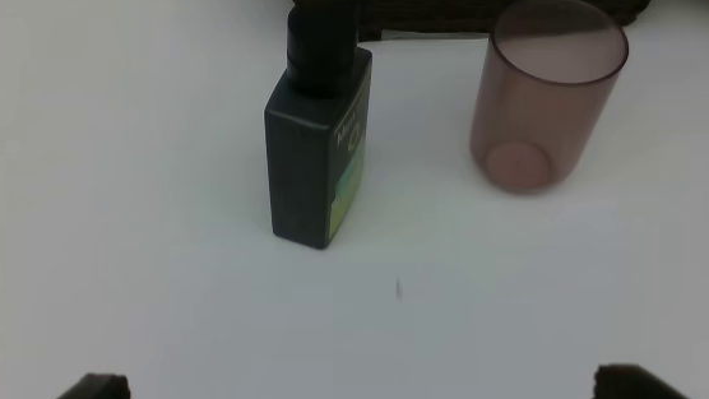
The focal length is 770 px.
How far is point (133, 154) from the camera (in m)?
0.46
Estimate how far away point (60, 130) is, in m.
0.47
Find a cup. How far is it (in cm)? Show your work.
Location: (546, 100)
Edge pixels: (492, 183), (581, 1)
Apparent span = sqrt((581 - 492)^2 + (183 - 1)^2) = 203 px
True span: about 10.9 cm
Depth = focal length * true span / apparent span = 770 * 10.9 / 203 = 41.3 cm
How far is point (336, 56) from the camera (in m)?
0.33
